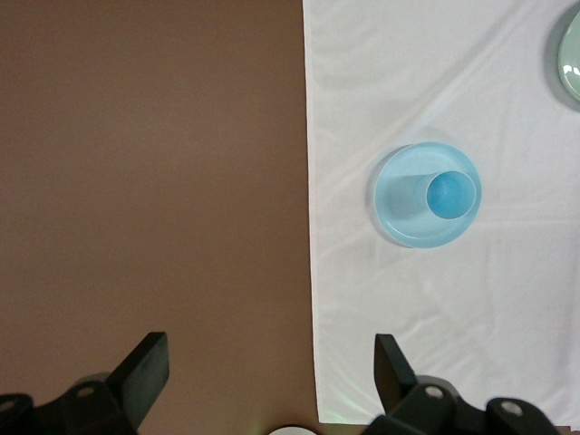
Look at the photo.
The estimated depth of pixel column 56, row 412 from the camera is 10 cm.
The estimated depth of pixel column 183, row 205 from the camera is 63 cm.
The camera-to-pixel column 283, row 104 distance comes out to 60 cm.
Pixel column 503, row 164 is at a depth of 61 cm.
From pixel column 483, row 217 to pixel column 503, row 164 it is 10 cm.
